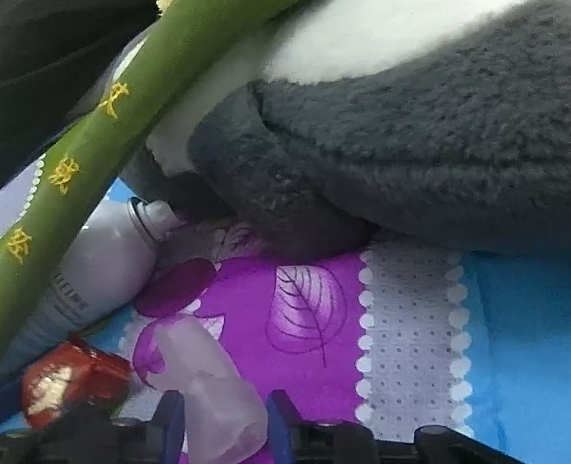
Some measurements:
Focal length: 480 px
| estimated depth of the spot at (227,59) | 187 millimeters |
| camera depth of the spot at (291,202) | 190 millimeters |
| the spot at (359,144) camera range | 150 millimeters |
| the spot at (147,54) depth value | 184 millimeters |
| depth reading for the spot at (110,397) | 192 millimeters |
| the spot at (261,310)/the spot at (213,209) farther from lens | the spot at (213,209) |
